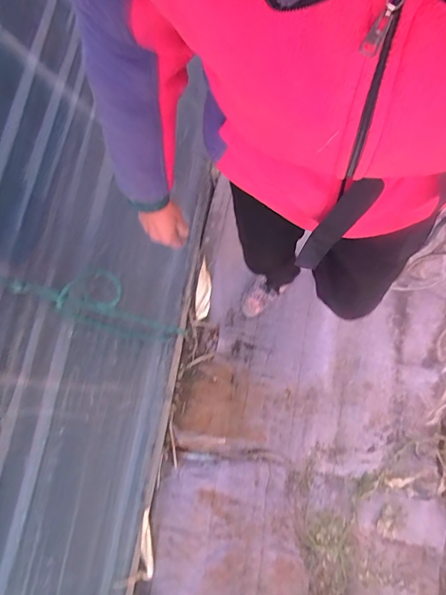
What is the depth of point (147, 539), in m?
1.071
